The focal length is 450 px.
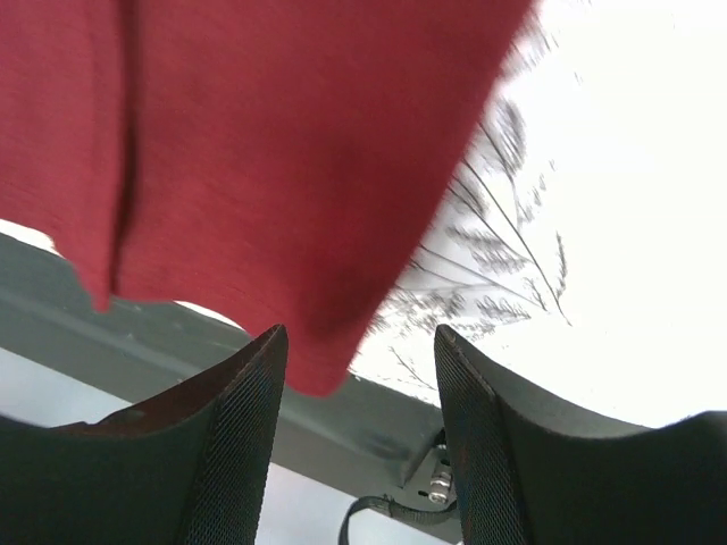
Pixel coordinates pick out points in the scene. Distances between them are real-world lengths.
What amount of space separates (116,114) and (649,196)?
15.9cm

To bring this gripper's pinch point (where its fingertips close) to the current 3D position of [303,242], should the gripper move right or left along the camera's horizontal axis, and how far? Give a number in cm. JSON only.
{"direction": "left", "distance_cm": 1.9}

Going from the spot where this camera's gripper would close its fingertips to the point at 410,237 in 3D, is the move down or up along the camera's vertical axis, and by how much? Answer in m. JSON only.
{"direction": "up", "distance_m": 0.032}

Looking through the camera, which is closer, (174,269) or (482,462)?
(482,462)

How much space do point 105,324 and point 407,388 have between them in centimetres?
16.7

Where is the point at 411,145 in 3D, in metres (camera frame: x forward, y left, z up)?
(0.121, -0.013, 0.036)

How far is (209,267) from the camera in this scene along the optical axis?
170mm

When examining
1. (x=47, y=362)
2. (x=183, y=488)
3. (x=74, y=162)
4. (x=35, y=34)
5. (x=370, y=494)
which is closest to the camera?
(x=183, y=488)

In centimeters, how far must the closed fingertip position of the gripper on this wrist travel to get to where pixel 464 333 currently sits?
4.0

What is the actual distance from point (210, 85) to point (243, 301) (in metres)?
0.082

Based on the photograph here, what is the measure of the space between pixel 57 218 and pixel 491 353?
17.9cm

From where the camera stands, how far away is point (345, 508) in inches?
11.56

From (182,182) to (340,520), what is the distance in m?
0.262

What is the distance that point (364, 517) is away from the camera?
0.970 ft

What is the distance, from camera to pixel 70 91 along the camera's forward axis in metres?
0.143

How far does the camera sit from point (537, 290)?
0.141m

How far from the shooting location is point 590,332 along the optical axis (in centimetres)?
14.5

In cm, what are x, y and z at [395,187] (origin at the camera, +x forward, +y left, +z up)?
(13.1, -0.9, 2.6)

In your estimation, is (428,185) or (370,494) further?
(370,494)

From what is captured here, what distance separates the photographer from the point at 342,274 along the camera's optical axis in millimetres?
159

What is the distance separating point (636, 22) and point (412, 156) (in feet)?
0.187

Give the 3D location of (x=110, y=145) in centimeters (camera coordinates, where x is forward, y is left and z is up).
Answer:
(15.0, 8.6, 4.5)

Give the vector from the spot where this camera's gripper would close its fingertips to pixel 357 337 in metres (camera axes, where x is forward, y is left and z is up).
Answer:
(0.030, 0.001, -0.005)

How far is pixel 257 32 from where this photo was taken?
0.114m

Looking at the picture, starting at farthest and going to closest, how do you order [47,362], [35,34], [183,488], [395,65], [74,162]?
[47,362]
[74,162]
[35,34]
[395,65]
[183,488]

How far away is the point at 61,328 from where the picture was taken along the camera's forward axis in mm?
259
